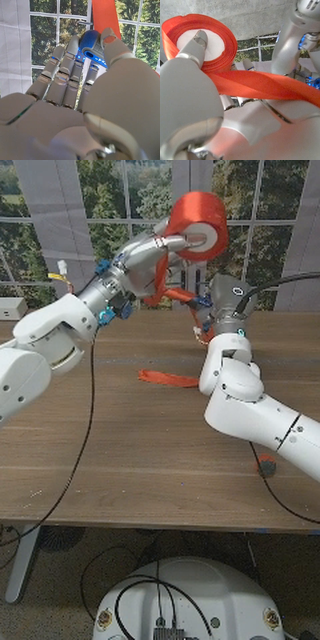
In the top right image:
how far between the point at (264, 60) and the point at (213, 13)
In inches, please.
Roughly 20.9 in.

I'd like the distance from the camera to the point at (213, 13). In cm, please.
That's 79.2 cm.

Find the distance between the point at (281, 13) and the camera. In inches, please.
Close to 33.0 in.

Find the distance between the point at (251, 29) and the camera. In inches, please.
Somewhere near 35.9 in.

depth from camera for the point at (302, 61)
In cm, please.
It's about 70.1 cm away.

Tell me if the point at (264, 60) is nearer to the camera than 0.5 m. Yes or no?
No.

